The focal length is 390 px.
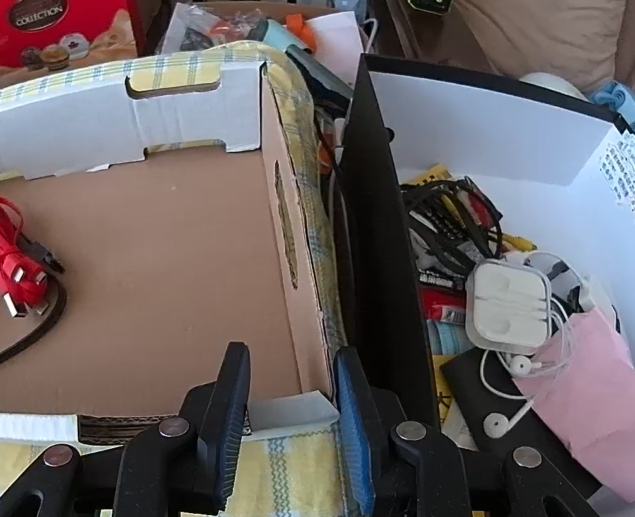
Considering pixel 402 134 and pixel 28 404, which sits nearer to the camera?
pixel 28 404

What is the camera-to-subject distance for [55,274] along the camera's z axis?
6.97 inches

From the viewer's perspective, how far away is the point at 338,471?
150 millimetres

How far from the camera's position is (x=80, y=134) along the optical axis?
194 mm

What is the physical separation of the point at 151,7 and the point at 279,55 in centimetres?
56.8

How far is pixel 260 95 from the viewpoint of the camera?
20.4 cm

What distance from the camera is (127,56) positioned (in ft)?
1.83

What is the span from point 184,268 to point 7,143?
0.492 ft

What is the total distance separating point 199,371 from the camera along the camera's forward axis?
164 millimetres

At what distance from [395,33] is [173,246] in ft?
1.64

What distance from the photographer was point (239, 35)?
22.97 inches

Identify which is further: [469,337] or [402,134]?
[402,134]

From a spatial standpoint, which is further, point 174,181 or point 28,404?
point 174,181

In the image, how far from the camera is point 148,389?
157mm

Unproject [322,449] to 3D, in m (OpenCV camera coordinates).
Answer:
(0.003, 0.082, 0.154)

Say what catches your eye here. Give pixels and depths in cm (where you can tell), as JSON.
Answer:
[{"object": "pink bag", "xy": [591, 404], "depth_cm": 21.0}, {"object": "white-lined bin", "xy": [585, 164], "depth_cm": 34.5}, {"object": "cardboard box", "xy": [149, 227], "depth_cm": 20.0}, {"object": "case", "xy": [509, 303], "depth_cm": 23.6}, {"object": "red cable", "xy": [7, 252]}]

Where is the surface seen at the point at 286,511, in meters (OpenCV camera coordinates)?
(-0.011, 0.106, 0.138)

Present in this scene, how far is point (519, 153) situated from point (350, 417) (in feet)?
1.11
